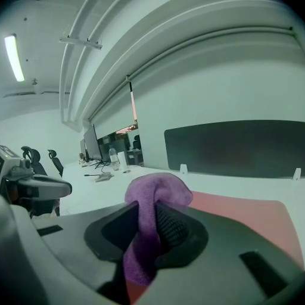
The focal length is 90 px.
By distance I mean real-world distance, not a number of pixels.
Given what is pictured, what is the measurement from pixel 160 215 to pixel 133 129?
1.059m

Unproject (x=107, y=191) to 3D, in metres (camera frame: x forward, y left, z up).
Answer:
(0.414, 0.232, -0.198)

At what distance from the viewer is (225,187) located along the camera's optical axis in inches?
11.23

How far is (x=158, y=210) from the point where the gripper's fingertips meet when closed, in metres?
0.024

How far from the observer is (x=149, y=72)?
74.4 cm

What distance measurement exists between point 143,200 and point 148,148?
87.8 centimetres

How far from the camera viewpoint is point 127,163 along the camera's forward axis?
0.758 m

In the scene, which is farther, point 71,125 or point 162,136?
point 71,125

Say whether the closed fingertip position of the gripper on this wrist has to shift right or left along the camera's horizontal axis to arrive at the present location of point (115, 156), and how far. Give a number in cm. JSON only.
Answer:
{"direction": "left", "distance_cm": 29.3}

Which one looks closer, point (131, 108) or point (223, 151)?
point (223, 151)

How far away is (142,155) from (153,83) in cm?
79.3

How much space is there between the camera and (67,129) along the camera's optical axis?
2011 mm

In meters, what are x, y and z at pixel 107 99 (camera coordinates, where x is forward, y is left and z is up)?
(1.258, 0.722, 0.863)

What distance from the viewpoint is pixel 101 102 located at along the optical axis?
4.470 feet

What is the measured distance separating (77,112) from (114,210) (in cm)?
267.2

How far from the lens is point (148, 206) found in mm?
94

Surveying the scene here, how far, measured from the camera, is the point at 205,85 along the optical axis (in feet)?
1.675

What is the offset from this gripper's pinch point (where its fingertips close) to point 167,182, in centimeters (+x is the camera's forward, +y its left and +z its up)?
(1.2, -3.1, 1.6)

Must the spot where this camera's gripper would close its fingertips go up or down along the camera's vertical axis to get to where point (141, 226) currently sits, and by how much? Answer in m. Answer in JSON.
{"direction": "down", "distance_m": 0.034}

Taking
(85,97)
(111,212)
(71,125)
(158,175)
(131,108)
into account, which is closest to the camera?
(111,212)

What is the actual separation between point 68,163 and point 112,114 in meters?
2.132

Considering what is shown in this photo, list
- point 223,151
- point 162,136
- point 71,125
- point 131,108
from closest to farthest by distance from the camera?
point 223,151
point 162,136
point 131,108
point 71,125

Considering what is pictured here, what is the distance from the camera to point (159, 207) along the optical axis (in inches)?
3.50

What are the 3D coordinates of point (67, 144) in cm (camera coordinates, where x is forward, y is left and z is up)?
(199.9, 245.5, 25.3)

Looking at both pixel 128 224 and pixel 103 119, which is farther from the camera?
pixel 103 119

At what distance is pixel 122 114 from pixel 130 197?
3.984 feet

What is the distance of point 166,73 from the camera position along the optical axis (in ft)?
2.151
